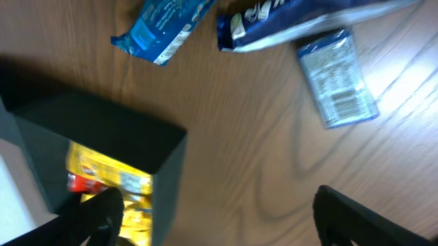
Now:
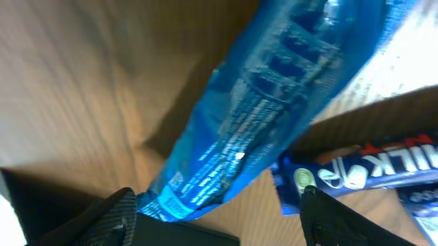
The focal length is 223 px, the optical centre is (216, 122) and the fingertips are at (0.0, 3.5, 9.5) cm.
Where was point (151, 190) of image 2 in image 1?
[126, 30]
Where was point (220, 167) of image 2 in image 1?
out of view
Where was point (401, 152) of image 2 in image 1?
out of view
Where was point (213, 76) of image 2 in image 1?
out of view
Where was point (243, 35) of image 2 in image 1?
out of view
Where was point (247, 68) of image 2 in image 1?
out of view
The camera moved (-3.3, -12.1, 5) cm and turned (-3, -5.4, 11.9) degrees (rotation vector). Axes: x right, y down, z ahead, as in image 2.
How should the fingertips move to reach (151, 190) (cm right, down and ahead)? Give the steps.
In image 1: (126, 30)
Lens distortion: small
Corrected for the turn = (126, 30) rotated by (3, 5.4, -11.9) degrees = (130, 38)
Parallax in y = 38 − 190 = -152 px
Pixels from centre = 38 − 122 = -84 px
Depth = (focal length × move down − pixels from centre × move ahead) ÷ parallax = (223 × (-12.1) − (-84) × 5) ÷ (-152) = (-2698.3 − (-420)) ÷ (-152) = -2278.3 ÷ (-152) = 15.0 cm
Right of the camera = (x − centre x) × depth ÷ focal length = (151 − 216) × 15.0 ÷ 223 = -4.4 cm
Down from the camera = (y − centre y) × depth ÷ focal length = (190 − 122) × 15.0 ÷ 223 = 4.6 cm
Offset = (right, down, depth) − fingertips = (-4.4, 4.6, 15.0) − (0.0, 3.5, 9.5) = (-4.4, 1.1, 5.5) cm
Would closing now pinch that exact spot? no
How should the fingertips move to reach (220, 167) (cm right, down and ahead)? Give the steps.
In image 1: out of view, so can't triangulate
Estimated depth ≈ 10.8 cm
Right of the camera = (x − centre x) × depth ÷ focal length = (220 − 216) × 10.8 ÷ 223 = 0.2 cm
Down from the camera = (y − centre y) × depth ÷ focal length = (167 − 122) × 10.8 ÷ 223 = 2.2 cm
Offset = (right, down, depth) − fingertips = (0.2, 2.2, 10.8) − (0.0, 3.5, 9.5) = (0.2, -1.3, 1.3) cm
Would closing now pinch that exact spot? no
